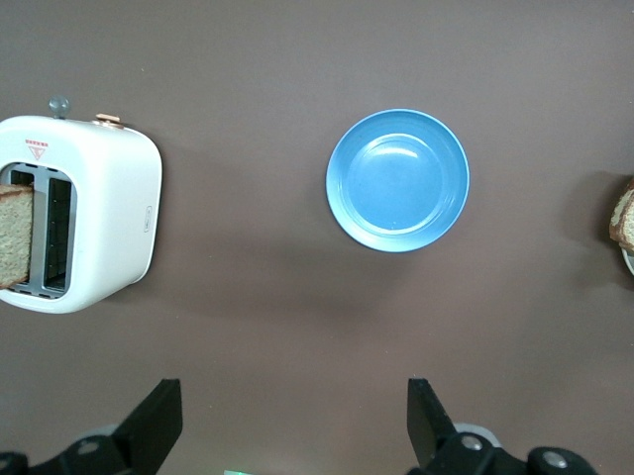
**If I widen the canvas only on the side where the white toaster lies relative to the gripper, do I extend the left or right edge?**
left

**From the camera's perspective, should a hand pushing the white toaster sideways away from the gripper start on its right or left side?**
right

